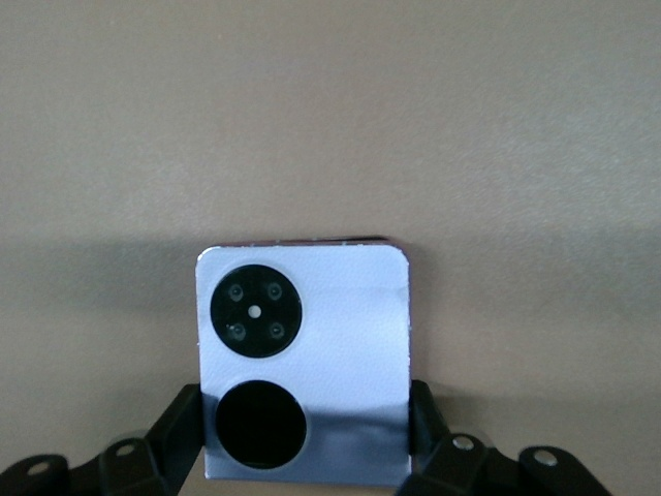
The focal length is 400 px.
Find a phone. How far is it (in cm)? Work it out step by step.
Pixel: (304, 319)
Edge pixels: (201, 362), (409, 361)
Size in the image = sqrt((409 - 201)^2 + (362 - 361)^2) = 208 px
Physical size ≈ 7.0 cm
Depth = focal length * physical size / size in the image = 400 * 7.0 / 208 = 13.5 cm
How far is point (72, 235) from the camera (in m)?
0.16
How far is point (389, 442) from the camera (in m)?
0.13
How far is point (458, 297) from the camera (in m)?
0.14
